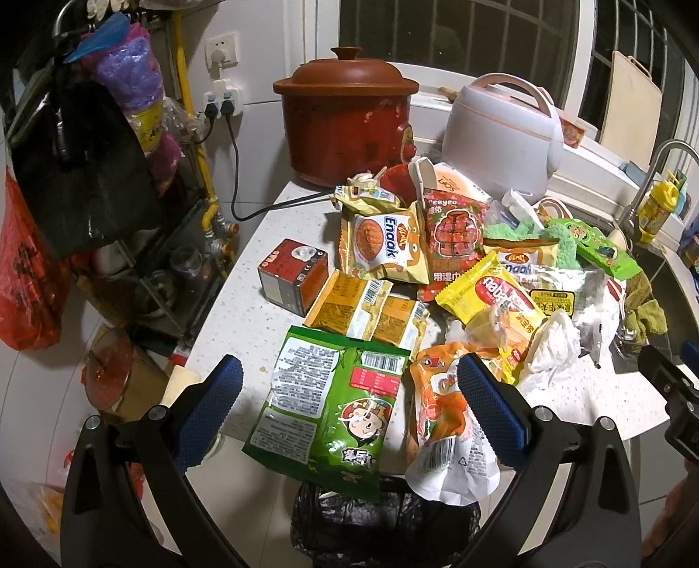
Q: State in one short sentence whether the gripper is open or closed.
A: The gripper is open.
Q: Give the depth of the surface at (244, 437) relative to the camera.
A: 19.2 centimetres
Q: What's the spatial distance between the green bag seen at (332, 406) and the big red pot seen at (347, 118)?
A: 34.6 centimetres
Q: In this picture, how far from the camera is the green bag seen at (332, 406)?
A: 18.9 centimetres
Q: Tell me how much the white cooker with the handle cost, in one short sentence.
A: I can't tell its price from the photo.
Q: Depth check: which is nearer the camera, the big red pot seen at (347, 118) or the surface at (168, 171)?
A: the big red pot seen at (347, 118)
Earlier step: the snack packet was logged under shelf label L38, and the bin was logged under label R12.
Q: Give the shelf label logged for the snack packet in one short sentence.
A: The snack packet was logged under shelf label L38.
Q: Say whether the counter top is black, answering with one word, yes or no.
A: No
